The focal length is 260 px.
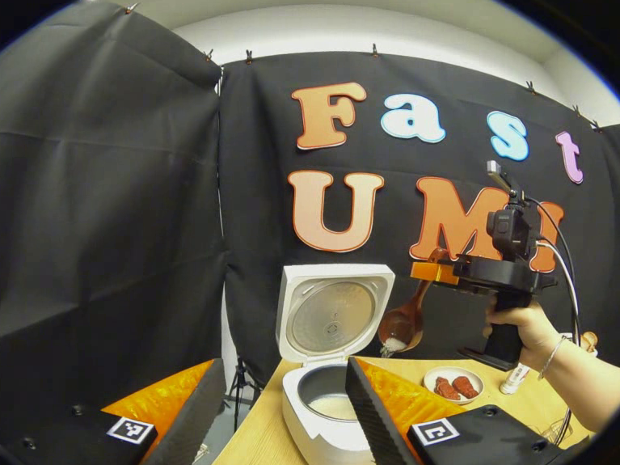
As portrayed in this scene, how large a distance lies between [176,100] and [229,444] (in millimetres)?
1076

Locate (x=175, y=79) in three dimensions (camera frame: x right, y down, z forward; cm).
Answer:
(-43.2, -60.9, 64.2)

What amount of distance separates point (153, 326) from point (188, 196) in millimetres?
463

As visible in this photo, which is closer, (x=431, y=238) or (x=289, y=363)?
(x=289, y=363)

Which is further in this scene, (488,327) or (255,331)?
(255,331)

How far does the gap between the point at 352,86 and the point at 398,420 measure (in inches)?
40.95

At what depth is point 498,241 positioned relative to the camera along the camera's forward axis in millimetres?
229

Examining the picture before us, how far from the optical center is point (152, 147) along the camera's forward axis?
0.586 metres

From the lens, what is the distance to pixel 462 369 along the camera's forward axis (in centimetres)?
59.7

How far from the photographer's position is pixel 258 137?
0.911 meters

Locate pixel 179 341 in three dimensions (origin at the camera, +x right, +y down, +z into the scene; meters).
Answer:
(-0.415, 0.392, 0.681)

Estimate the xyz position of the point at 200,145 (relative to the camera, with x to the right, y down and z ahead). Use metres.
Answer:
(-0.374, -0.356, 0.808)

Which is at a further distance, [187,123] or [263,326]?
[263,326]

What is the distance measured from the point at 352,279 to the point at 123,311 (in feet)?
1.789

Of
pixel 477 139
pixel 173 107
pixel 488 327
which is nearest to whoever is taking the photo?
pixel 488 327

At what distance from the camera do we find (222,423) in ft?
3.149

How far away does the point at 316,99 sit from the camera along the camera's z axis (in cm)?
84.8

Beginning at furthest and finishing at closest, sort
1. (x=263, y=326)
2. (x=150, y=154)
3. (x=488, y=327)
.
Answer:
(x=263, y=326), (x=150, y=154), (x=488, y=327)

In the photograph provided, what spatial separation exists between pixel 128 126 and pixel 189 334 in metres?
0.754

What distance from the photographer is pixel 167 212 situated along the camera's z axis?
2.158 feet

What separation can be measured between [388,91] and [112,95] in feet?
2.900

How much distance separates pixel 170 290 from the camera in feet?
2.172

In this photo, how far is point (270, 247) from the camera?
94.4 centimetres
